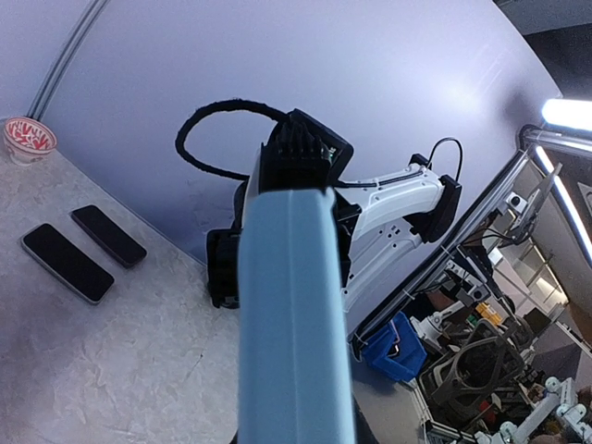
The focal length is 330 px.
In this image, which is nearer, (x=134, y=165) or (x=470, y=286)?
(x=134, y=165)

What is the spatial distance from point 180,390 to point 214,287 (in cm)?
25.2

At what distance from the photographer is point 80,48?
0.574 metres

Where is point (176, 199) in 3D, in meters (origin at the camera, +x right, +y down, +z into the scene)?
(-0.273, -0.053, 0.705)

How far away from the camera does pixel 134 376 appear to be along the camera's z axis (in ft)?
1.110

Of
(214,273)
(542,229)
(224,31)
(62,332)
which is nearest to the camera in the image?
(214,273)

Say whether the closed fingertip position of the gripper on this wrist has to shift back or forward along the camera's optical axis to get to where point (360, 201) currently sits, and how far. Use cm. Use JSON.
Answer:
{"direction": "forward", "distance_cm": 27.6}

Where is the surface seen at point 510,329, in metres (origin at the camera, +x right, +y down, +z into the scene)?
(1.396, 0.702, 1.751)

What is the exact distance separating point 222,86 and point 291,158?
55.4 cm

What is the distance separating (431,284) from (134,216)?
2.359 feet

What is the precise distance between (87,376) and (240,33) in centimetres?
65.4

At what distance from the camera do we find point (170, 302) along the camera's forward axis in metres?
0.504

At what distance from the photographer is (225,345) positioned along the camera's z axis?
1.676 ft

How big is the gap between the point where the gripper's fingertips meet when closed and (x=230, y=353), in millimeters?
456

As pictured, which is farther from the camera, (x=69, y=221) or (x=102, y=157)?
(x=102, y=157)

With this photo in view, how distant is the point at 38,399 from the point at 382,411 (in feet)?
2.203

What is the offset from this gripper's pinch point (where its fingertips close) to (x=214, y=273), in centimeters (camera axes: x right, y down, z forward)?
(-5.6, -1.7, 11.7)

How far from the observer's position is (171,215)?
0.716m

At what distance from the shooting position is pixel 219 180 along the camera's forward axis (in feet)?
2.285

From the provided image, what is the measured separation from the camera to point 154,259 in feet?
1.838

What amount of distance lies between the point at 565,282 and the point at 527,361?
2463mm

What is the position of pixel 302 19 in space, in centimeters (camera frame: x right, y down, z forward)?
(1.0, -42.1, 59.1)

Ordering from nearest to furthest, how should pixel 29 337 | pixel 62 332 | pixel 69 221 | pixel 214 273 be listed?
pixel 214 273, pixel 29 337, pixel 62 332, pixel 69 221

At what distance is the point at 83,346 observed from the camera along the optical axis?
315 mm

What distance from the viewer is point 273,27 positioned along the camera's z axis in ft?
1.949

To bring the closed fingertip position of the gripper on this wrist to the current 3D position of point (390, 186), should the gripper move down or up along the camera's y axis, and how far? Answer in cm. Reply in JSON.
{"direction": "up", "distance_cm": 9.7}

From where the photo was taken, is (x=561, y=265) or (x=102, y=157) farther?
(x=561, y=265)
